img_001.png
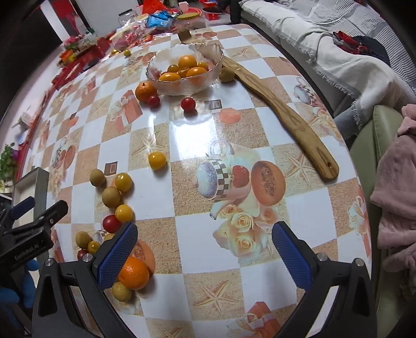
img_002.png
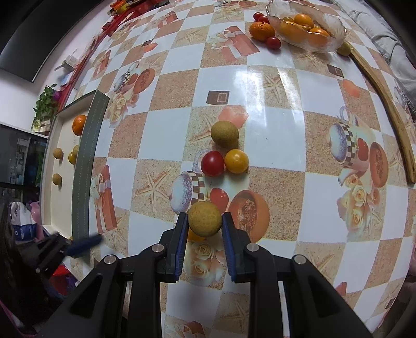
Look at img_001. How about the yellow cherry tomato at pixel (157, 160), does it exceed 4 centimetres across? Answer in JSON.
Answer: {"result": false}
